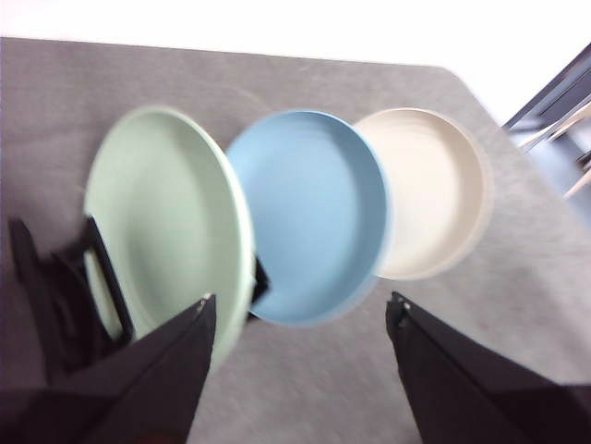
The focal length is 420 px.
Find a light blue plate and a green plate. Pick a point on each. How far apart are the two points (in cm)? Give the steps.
Light blue plate: pixel (308, 173), depth ≈ 41.2 cm
Green plate: pixel (164, 201), depth ≈ 33.7 cm
Gap in the image plane ≈ 12.1 cm
Depth gap = 41.2 - 33.7 = 7.5 cm
Total distance = √(gap in the image plane² + depth gap²) = √(12.1² + 7.5²) = 14.2 cm
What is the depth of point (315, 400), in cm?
42.0
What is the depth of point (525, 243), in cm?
73.1
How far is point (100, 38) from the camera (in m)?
0.549
